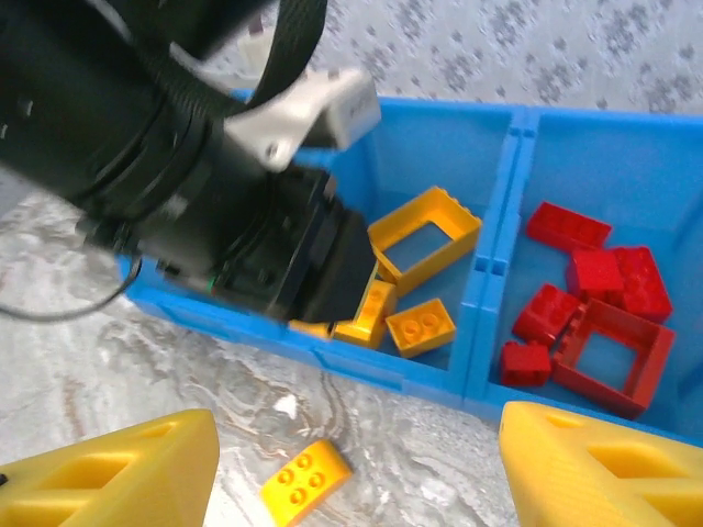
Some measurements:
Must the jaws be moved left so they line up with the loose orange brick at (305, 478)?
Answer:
yes
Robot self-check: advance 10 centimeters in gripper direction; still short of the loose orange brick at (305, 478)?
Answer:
yes
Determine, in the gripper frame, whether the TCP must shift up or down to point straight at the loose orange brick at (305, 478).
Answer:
down
